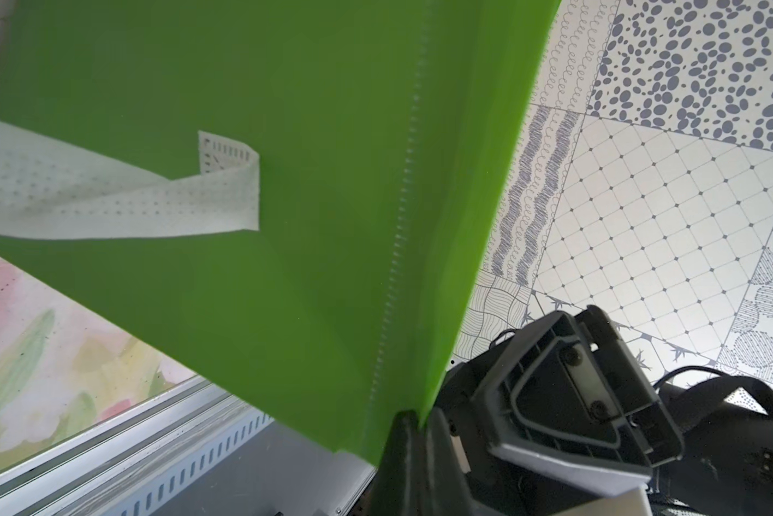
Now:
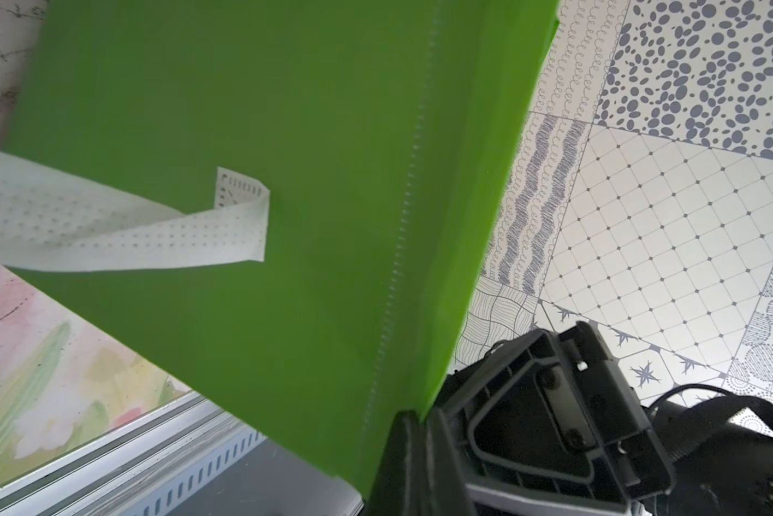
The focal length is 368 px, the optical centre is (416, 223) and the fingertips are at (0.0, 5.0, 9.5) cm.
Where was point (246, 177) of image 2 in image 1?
[231, 140]
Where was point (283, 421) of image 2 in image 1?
[285, 396]
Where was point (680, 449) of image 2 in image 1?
[685, 423]
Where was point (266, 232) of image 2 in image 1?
[258, 198]
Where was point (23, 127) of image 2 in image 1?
out of view
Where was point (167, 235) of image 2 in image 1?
[152, 202]
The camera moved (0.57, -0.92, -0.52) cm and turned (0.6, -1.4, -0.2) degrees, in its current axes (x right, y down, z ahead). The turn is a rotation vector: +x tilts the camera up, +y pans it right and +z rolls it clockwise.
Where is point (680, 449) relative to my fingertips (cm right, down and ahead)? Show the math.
In image 1: (685, 423)
Lens distortion: small
Corrected for the turn = (685, 423) rotated by (-0.6, 1.4, 0.2) degrees = (700, 433)
Parallax in x = 700 - 680 = 20 px
Pixels from centre = 700 - 416 = 284 px
Depth = (focal length * move right - pixels from centre * move ahead) / parallax = (368 * 0.57 - 284 * (-0.52)) / 20 = (209.76 - (-147.68)) / 20 = 357.44 / 20 = 17.9 cm
Right of the camera ≈ 12.9 cm
Down from the camera ≈ 10.3 cm
From the fingertips = (right, down, depth) - fingertips = (12.9, 10.3, 17.9) - (0.0, 5.0, 9.5) = (12.9, 5.3, 8.4) cm
Between the fingers? no
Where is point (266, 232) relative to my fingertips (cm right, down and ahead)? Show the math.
In image 1: (258, 198)
Lens distortion: small
Corrected for the turn = (258, 198) rotated by (-0.6, 1.4, 0.2) degrees = (269, 202)
Parallax in y = 202 - 232 = -30 px
Pixels from centre = 202 - 223 = -21 px
Depth = (focal length * move down - pixels from centre * move ahead) / parallax = (368 * (-0.92) - (-21) * (-0.52)) / (-30) = (-338.56 - 10.92) / (-30) = -349.48 / (-30) = 11.6 cm
Right of the camera = (x - centre x) * depth / focal length = (266 - 416) * 11.6 / 368 = -4.7 cm
Down from the camera = (y - centre y) * depth / focal length = (232 - 223) * 11.6 / 368 = 0.3 cm
From the fingertips = (right, down, depth) - fingertips = (-4.7, 0.3, 11.6) - (0.0, 5.0, 9.5) = (-4.7, -4.7, 2.1) cm
Between the fingers? no
